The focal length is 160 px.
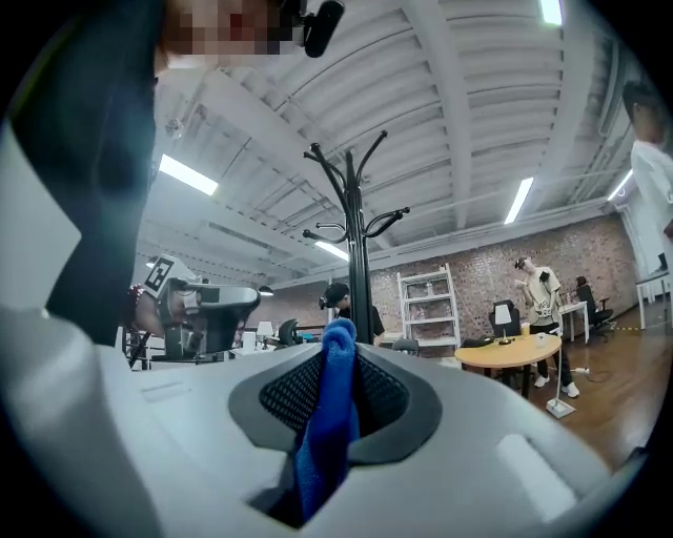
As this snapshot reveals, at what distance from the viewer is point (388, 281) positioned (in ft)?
12.31

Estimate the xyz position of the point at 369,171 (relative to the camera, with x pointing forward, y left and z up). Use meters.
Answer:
(1.906, -0.401, 1.264)

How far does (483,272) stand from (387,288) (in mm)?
2131

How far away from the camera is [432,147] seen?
1469 mm

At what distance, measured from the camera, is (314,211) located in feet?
8.86

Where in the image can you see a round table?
(521,353)

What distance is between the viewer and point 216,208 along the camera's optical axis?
223.8 cm

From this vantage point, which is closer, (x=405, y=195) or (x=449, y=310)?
(x=405, y=195)

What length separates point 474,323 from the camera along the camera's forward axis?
245.6cm

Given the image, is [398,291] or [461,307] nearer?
[461,307]

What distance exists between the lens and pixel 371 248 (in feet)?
13.67

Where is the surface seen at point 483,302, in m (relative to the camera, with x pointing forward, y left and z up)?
(2.451, -2.818, -0.692)

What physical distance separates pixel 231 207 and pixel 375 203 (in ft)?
8.24

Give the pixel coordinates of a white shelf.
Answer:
(425,305)

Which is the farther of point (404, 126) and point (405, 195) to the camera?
point (405, 195)

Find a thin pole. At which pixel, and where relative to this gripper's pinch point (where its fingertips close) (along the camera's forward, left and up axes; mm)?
(360, 264), offset (273, -57, 59)

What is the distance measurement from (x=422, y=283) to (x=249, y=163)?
376.3cm

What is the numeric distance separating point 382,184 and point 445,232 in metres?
2.26

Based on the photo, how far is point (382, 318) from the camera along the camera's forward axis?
3.60m

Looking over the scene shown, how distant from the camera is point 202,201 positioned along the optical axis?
80.32 inches
